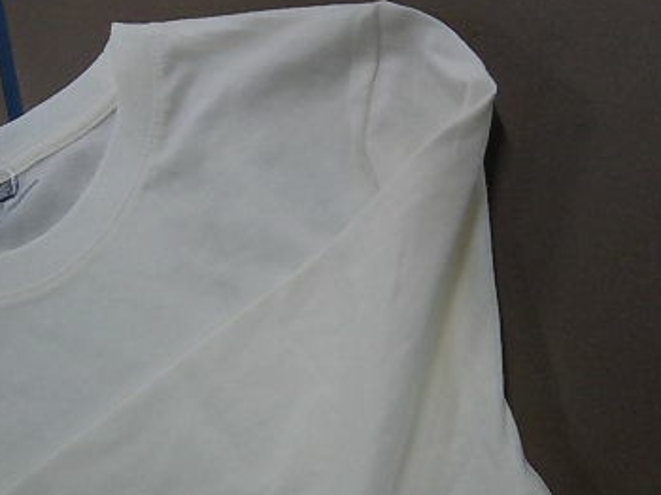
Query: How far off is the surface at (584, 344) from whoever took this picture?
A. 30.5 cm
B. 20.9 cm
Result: A
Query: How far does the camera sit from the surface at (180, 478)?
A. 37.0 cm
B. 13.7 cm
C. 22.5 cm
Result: A
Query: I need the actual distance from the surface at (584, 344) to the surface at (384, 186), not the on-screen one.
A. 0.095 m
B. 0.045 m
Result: A
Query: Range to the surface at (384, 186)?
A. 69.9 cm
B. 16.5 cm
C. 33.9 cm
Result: C
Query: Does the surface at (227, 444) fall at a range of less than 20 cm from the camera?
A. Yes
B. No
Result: B
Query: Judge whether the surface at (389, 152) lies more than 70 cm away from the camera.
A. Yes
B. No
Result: B
